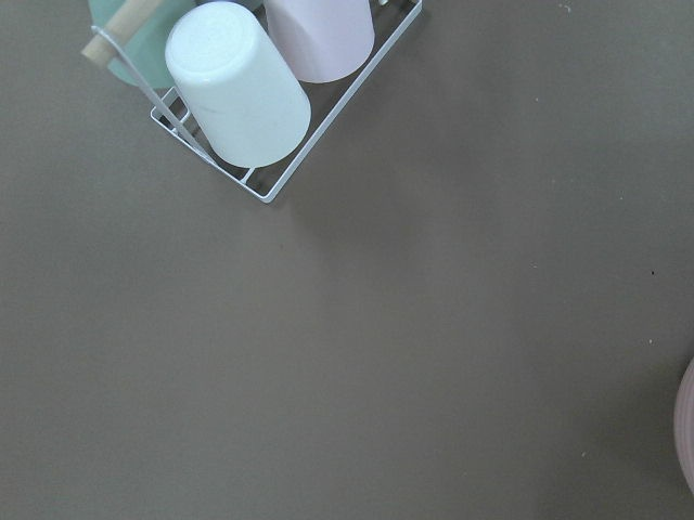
Question: Guess how far point (146,285) is from the lens.
Answer: 42.4 centimetres

Question: Camera distance of point (675,186)?
Answer: 41.0 centimetres

Question: Taking depth into account, what's the distance between point (461,217) and point (675,254)?
Answer: 17.0 centimetres

